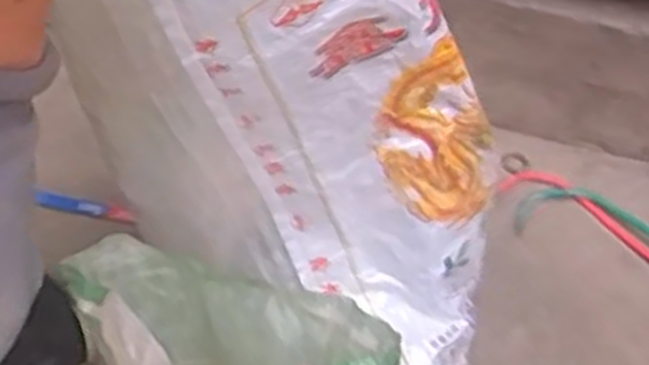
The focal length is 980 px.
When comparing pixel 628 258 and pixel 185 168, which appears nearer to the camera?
pixel 185 168

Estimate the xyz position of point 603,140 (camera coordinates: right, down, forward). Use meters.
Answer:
(0.232, -0.035, 0.815)

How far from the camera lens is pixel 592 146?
822 mm

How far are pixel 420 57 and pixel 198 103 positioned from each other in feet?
0.433

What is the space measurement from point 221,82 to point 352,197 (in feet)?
0.475

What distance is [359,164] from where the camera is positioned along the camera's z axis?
61.3 cm

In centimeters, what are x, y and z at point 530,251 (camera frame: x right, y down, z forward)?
(16.3, 5.5, 78.3)

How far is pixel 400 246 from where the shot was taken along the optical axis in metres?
0.653

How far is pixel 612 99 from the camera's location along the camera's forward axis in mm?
792

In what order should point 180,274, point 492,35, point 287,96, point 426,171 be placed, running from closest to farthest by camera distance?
point 180,274
point 287,96
point 426,171
point 492,35

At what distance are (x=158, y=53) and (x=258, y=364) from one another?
0.526 ft

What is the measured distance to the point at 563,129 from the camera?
2.694 ft

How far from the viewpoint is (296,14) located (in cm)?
50.8

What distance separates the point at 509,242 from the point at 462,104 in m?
0.217

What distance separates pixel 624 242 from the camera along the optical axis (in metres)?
0.800

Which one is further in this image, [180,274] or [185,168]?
[185,168]

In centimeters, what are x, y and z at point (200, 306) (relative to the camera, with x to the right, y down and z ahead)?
(-5.9, 5.8, 46.5)

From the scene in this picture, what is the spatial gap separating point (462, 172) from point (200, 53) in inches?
8.33

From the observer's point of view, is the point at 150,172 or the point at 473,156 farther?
the point at 473,156

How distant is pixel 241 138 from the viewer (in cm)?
57.1

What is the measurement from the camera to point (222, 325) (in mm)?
458

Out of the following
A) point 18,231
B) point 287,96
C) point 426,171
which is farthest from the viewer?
point 426,171

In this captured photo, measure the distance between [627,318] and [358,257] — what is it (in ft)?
0.775
